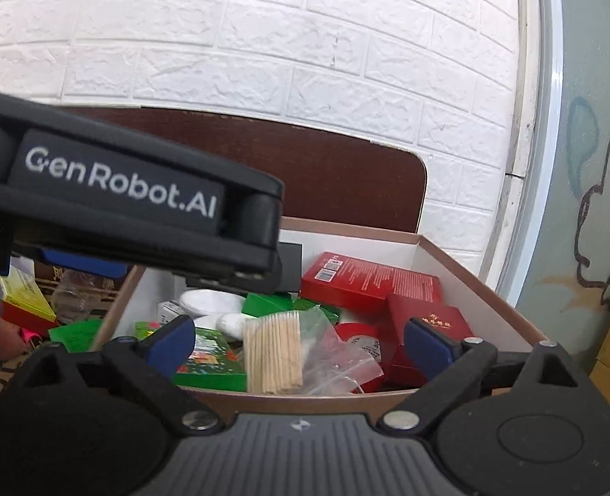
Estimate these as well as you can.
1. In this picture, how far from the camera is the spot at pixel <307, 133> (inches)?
15.0
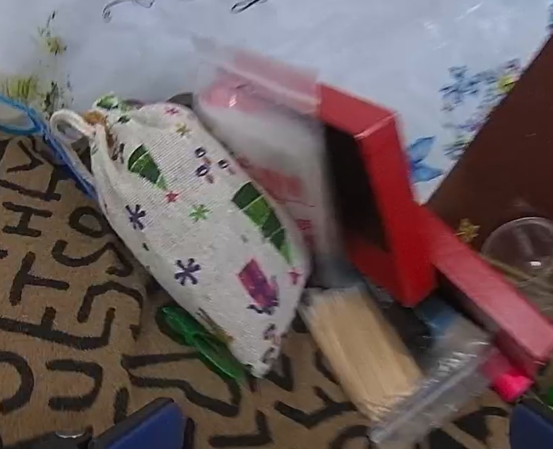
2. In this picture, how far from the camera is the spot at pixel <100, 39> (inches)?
12.3
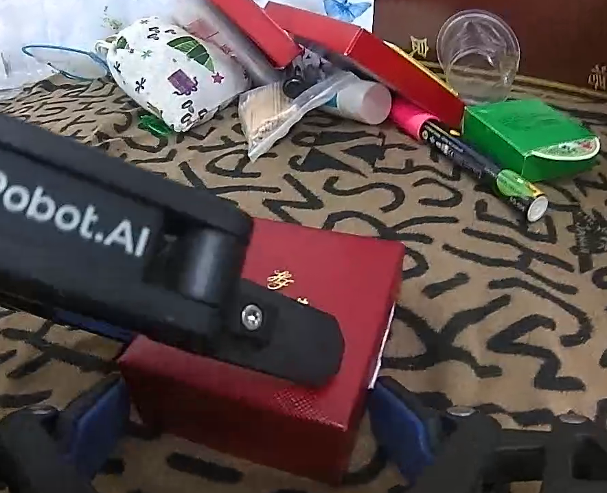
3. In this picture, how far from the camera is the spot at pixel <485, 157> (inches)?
10.4
